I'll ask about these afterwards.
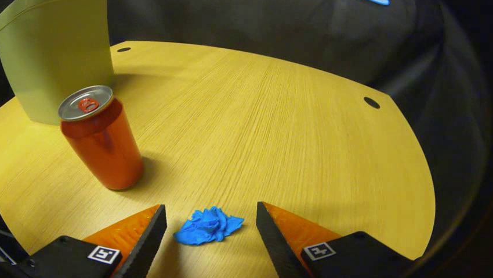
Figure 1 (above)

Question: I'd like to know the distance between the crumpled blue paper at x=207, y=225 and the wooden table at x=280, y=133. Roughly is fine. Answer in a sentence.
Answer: The estimated distance from the wooden table at x=280, y=133 to the crumpled blue paper at x=207, y=225 is 18 cm.

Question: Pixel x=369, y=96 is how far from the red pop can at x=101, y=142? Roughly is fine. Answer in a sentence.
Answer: The estimated distance from pixel x=369, y=96 to the red pop can at x=101, y=142 is 61 cm.

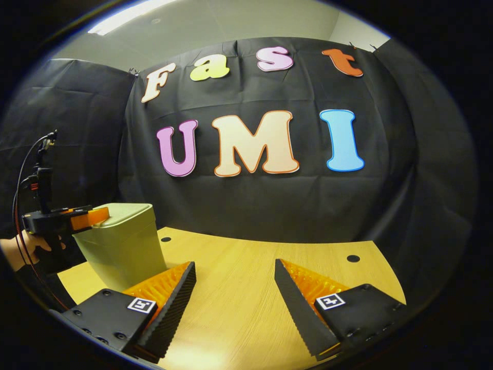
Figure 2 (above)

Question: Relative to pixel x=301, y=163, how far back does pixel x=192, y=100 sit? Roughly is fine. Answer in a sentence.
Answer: The depth offset of pixel x=192, y=100 relative to pixel x=301, y=163 is 10 cm.

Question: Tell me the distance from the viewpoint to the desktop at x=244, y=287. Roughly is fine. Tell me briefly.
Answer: The depth at the desktop at x=244, y=287 is 39 cm.

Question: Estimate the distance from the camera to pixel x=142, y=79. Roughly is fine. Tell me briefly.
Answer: Pixel x=142, y=79 has a depth from the camera of 76 cm.

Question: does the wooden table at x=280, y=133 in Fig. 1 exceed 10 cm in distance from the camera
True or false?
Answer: True

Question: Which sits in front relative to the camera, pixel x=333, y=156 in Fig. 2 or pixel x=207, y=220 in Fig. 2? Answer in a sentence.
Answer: Looking at pixel x=333, y=156 in Fig. 2 and pixel x=207, y=220 in Fig. 2, what sits nearer the lens is pixel x=333, y=156 in Fig. 2.

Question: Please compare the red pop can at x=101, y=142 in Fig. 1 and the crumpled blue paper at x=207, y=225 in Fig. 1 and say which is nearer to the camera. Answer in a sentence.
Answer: Weighing the red pop can at x=101, y=142 in Fig. 1 against the crumpled blue paper at x=207, y=225 in Fig. 1 for camera distance, the nearer is the red pop can.

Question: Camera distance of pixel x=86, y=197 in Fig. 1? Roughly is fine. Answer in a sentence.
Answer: The z-distance from the camera to pixel x=86, y=197 in Fig. 1 is 14 cm.

